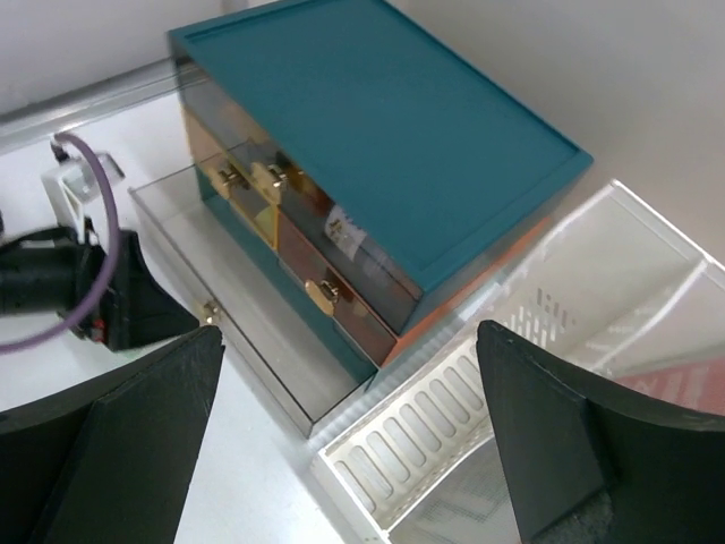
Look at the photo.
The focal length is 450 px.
[request] What's the distance to the spot at (416,292) from the camera position?
A: 5.2 cm B: 9.3 cm C: 16.7 cm D: 30.0 cm
[reply] D
[request] Say which is nearer to the lens: the spot at (420,309) or the spot at (502,257).
A: the spot at (420,309) B: the spot at (502,257)
[reply] A
[request] The spot at (49,128) is further than the spot at (325,221) by how much?
A: 54.2 cm B: 26.4 cm
[reply] B
[request] What distance separates the spot at (532,83) from the camera?
A: 90.6 cm B: 45.5 cm
[reply] B
